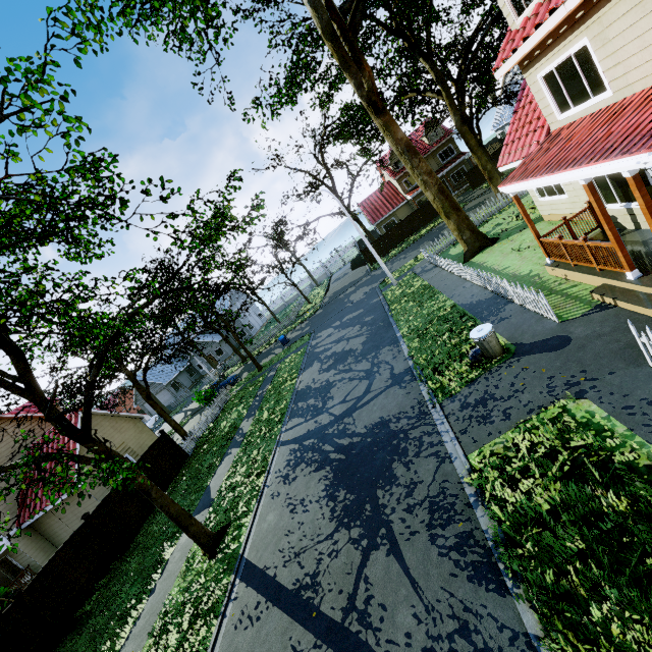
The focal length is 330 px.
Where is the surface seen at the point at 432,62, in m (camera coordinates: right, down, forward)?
(7.18, -17.77, 22.00)

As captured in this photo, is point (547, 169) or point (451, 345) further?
point (451, 345)

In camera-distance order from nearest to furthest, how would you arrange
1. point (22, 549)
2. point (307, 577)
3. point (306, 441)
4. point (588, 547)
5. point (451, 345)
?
point (588, 547) → point (307, 577) → point (451, 345) → point (306, 441) → point (22, 549)

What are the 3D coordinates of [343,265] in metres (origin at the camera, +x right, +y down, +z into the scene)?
(3.31, -11.26, 60.53)

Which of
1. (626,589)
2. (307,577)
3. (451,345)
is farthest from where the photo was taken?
(451,345)

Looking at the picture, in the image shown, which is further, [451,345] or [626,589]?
[451,345]

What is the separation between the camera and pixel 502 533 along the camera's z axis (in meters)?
5.54

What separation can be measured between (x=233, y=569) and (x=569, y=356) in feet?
34.7

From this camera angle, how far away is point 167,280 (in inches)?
380

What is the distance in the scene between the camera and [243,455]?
1534 cm

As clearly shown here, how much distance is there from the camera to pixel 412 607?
18.1ft

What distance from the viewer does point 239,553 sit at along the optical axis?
9656 mm

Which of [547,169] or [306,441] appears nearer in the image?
[547,169]

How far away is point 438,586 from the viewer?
553cm

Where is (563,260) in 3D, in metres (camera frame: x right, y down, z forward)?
(7.35, -2.03, 10.08)

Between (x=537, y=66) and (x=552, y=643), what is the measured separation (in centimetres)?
1236

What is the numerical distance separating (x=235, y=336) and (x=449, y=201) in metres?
20.1

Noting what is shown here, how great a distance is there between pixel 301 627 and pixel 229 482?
8.31m

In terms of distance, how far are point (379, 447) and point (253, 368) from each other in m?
25.6

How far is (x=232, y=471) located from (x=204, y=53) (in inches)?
1085

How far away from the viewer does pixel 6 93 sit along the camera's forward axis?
5.13 meters

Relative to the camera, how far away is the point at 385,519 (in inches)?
290

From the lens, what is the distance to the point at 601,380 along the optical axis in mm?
6613
